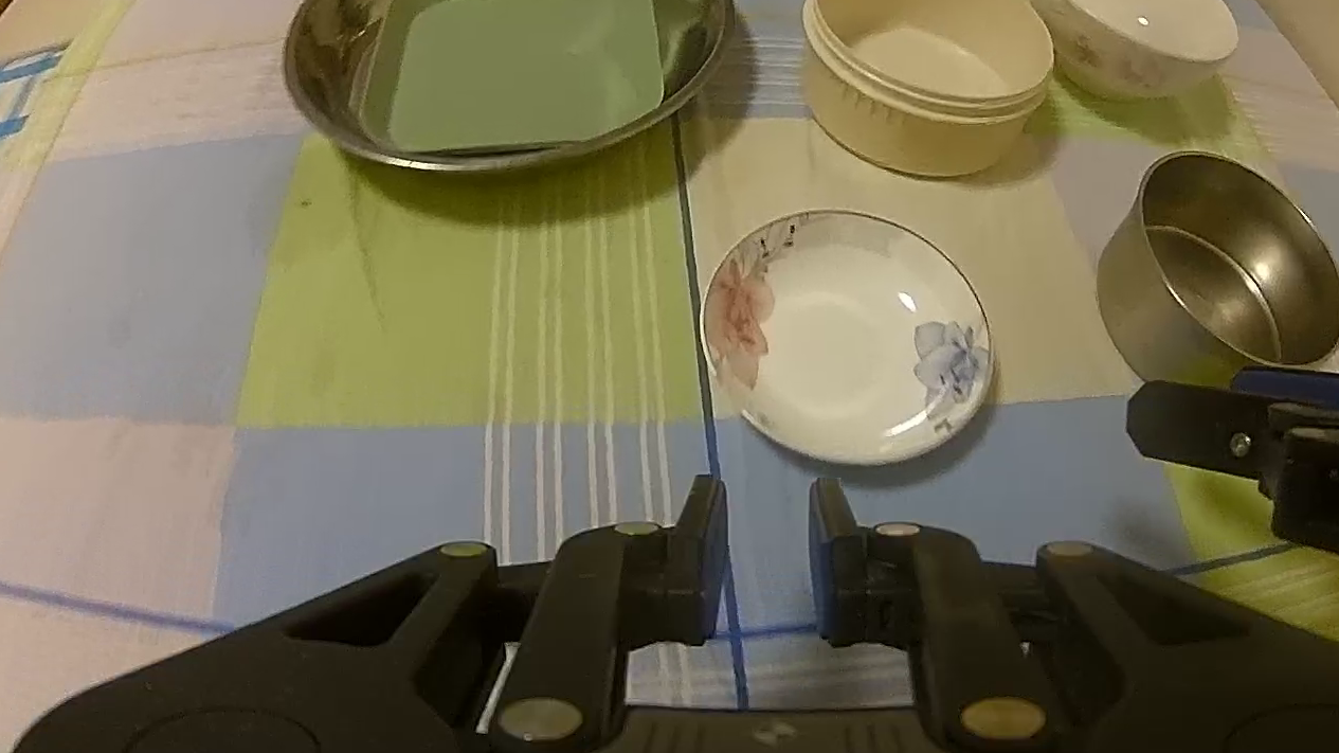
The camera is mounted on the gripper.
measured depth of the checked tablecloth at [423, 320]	28.1 centimetres.
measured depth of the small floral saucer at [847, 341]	30.0 centimetres.
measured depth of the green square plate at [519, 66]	36.1 centimetres.
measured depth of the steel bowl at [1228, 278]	34.5 centimetres.
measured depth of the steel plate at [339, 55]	32.7 centimetres.
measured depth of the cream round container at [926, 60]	40.5 centimetres.
